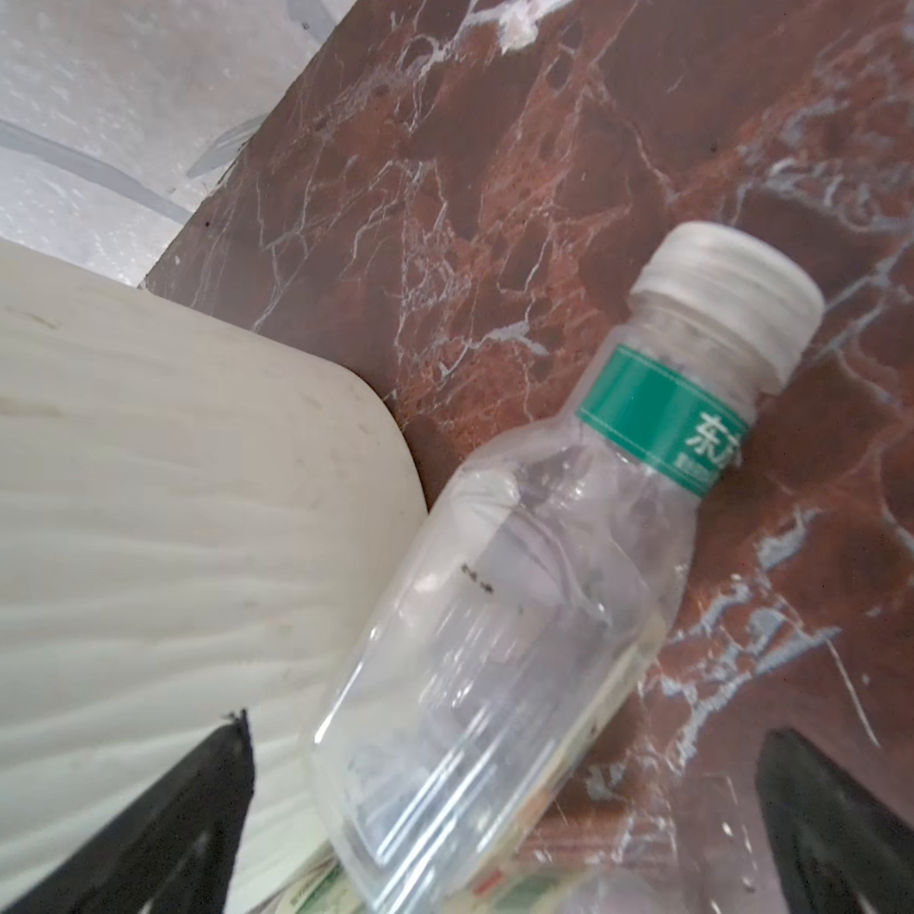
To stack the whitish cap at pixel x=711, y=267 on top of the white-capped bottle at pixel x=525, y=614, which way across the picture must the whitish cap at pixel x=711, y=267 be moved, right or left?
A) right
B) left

B)

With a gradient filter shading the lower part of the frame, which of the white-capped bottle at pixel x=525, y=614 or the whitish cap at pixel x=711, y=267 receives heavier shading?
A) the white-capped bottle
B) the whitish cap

A)

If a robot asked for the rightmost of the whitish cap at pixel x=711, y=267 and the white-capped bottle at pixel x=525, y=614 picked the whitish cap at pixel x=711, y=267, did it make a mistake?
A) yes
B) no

B)

